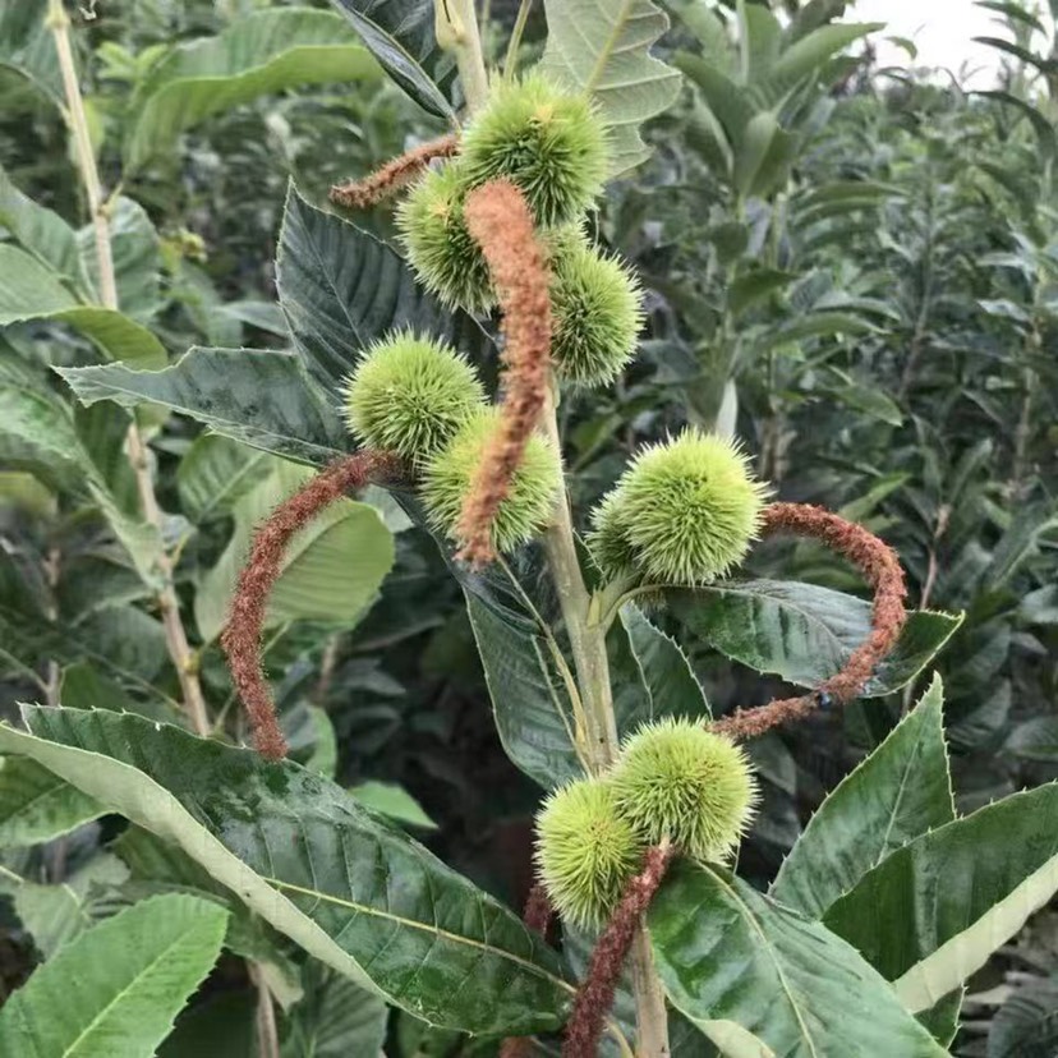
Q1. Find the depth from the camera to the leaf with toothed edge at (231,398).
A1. The camera is 0.519 meters from the leaf with toothed edge at (231,398).

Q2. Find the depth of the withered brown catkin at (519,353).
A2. The camera is 0.408 meters from the withered brown catkin at (519,353).

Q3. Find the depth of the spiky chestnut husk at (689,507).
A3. The camera is 0.490 meters from the spiky chestnut husk at (689,507).

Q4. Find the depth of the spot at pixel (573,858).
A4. The camera is 0.477 meters from the spot at pixel (573,858).

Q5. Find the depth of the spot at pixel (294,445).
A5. The camera is 0.517 meters from the spot at pixel (294,445).

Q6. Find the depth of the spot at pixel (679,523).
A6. The camera is 0.489 meters from the spot at pixel (679,523).

